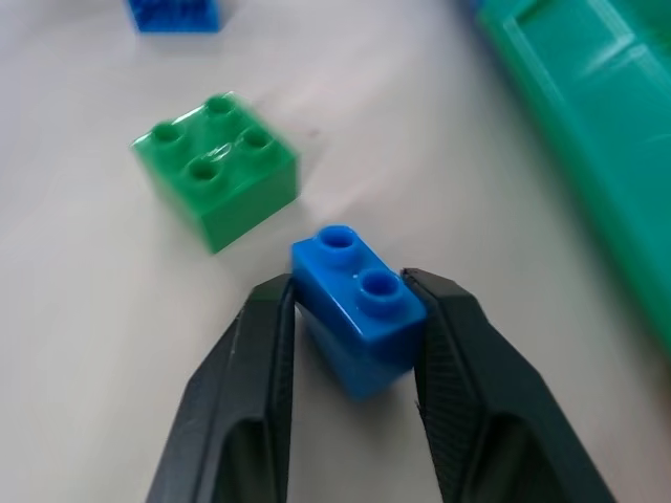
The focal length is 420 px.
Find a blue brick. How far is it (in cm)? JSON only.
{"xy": [364, 319], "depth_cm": 7.8}
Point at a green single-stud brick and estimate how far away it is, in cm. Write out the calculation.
Location: (215, 161)
Endpoints: (186, 114), (259, 221)
Span in the image = √((259 − 186)² + (221 − 114)²) = 130 px
Real span ≈ 3.6 cm
Distance = focal length × real span / span in the image = 420 × 3.6 / 130 = 11.6 cm
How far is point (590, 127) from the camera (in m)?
0.11
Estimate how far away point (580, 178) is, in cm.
10.7
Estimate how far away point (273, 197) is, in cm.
12.0
